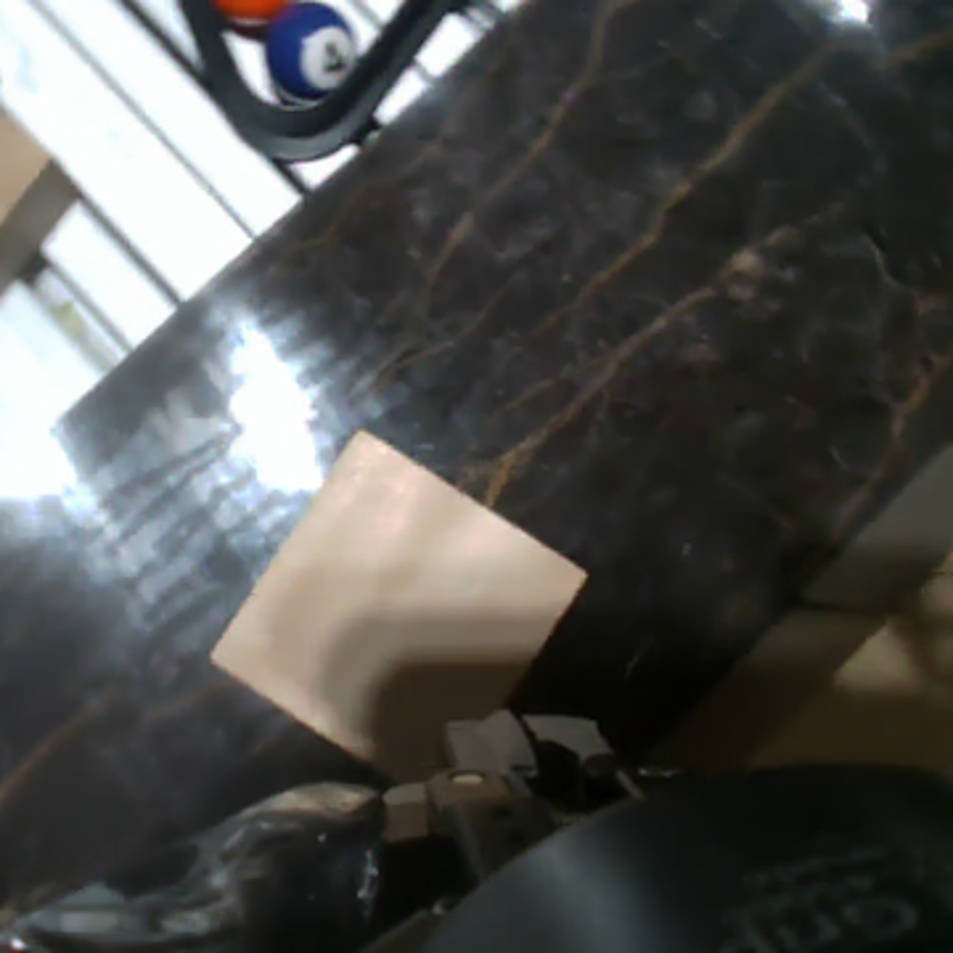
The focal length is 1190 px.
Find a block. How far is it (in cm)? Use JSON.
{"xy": [408, 599], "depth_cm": 25.5}
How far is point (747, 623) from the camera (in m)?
0.312
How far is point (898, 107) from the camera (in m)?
0.320
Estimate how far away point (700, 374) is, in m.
0.316
